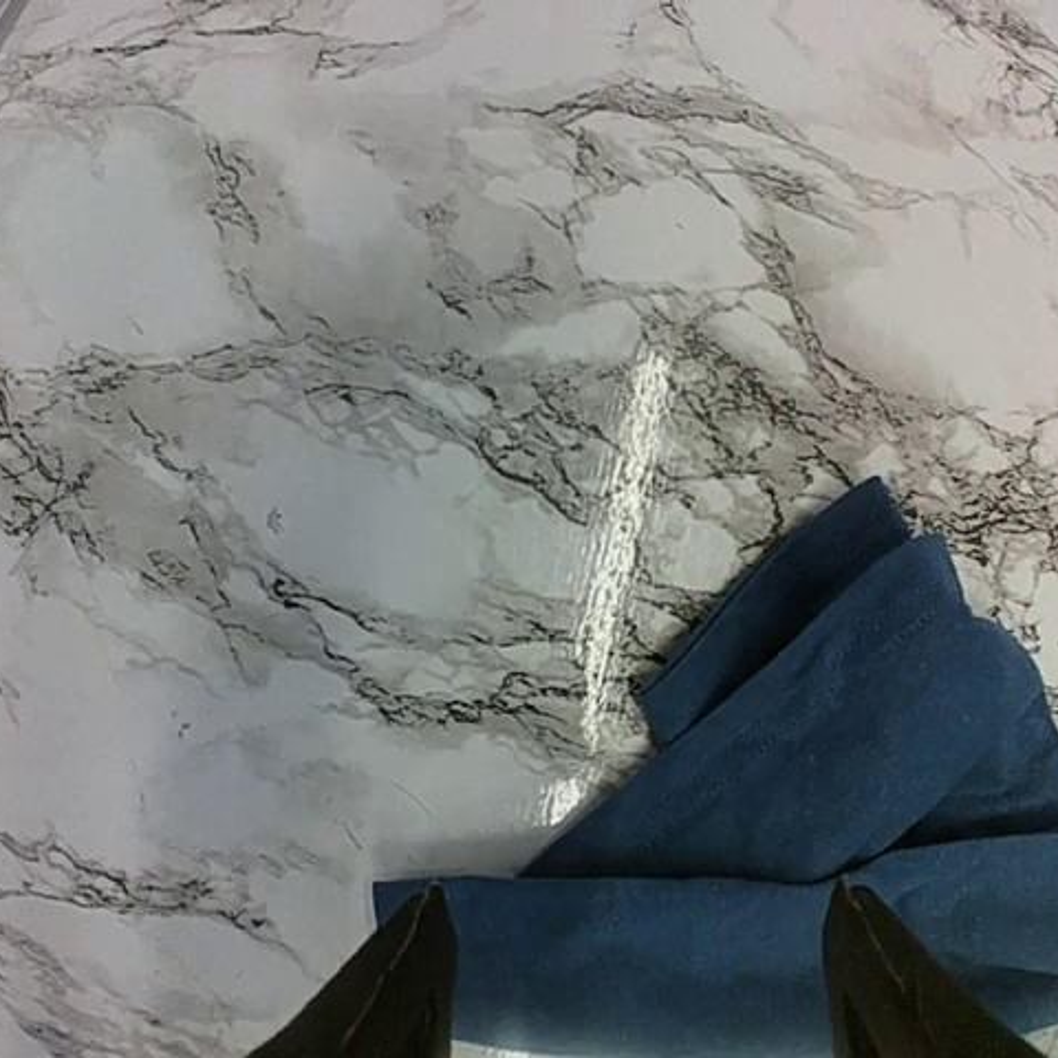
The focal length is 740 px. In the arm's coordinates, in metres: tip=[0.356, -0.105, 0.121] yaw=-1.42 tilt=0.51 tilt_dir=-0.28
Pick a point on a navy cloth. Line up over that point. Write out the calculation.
Navy cloth: at (851, 728)
Spot straight below the gripper: (549, 744)
Offset right in the image ≈ 0.077 m
Offset up in the image ≈ 0.006 m
Image right, in the arm's axes = (cos(yaw), sin(yaw)) = (cos(-1.42), sin(-1.42)) = (0.150, -0.989)
Image up, in the arm's axes = (-sin(yaw), cos(yaw)) = (0.989, 0.150)
Move = offset right · image right + offset up · image up = 0.077 · (0.150, -0.989) + 0.006 · (0.989, 0.150) = (0.017, -0.075) m
New position = tip + move = (0.356, -0.105) + (0.017, -0.075) = (0.373, -0.180) m
Distance to move = √(0.017² + (-0.075)²) = 0.077 m
Lined up before the move (within 0.02 m)? 0.077 ≥ 0.02, so no
